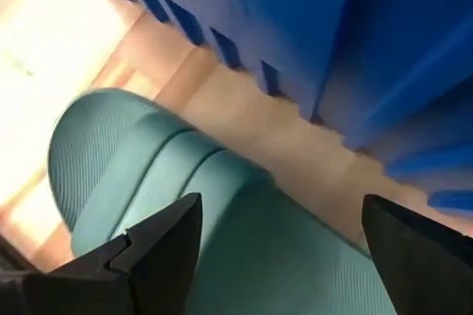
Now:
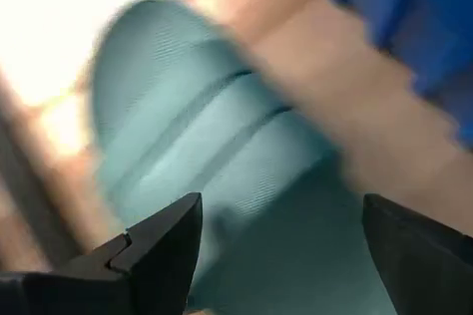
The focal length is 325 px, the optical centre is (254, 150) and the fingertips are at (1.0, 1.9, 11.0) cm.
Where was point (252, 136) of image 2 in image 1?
[194, 174]
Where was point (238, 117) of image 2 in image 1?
[183, 166]
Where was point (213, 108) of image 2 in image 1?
[160, 164]
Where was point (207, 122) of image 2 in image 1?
[156, 177]
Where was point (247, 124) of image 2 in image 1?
[191, 169]
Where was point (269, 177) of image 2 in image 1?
[214, 200]
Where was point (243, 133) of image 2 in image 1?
[189, 174]
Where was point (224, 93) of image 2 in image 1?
[167, 150]
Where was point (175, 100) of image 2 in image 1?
[129, 167]
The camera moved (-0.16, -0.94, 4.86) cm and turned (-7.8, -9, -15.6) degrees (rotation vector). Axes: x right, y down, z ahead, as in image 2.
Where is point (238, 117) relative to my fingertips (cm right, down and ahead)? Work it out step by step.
Match in image 1: (183, 166)
Lens distortion: small
Without the rotation = (183, 166) rotated by (7.8, 9, 15.6) degrees = (239, 110)
Shift in y = 110 - 117 = -7 px, too small to triangulate
Depth ~ 11.5 cm
Right of the camera = (x - centre x) * depth / focal length = (238 - 254) * 11.5 / 325 = -0.6 cm
Down from the camera = (y - centre y) * depth / focal length = (117 - 150) * 11.5 / 325 = -1.2 cm
From the fingertips = (right, down, depth) - fingertips = (-0.6, -1.2, 11.5) - (1.0, 1.9, 11.0) = (-1.6, -3.1, 0.5) cm
Between the fingers? no
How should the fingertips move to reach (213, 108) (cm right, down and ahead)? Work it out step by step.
Match in image 1: (160, 164)
Lens distortion: small
Without the rotation = (160, 164) rotated by (7.8, 9, 15.6) degrees = (218, 102)
Shift in y = 102 - 108 = -6 px, too small to triangulate
Depth ~ 11.9 cm
Right of the camera = (x - centre x) * depth / focal length = (213 - 254) * 11.9 / 325 = -1.5 cm
Down from the camera = (y - centre y) * depth / focal length = (108 - 150) * 11.9 / 325 = -1.5 cm
From the fingertips = (right, down, depth) - fingertips = (-1.5, -1.5, 11.9) - (1.0, 1.9, 11.0) = (-2.5, -3.4, 0.9) cm
Between the fingers? no
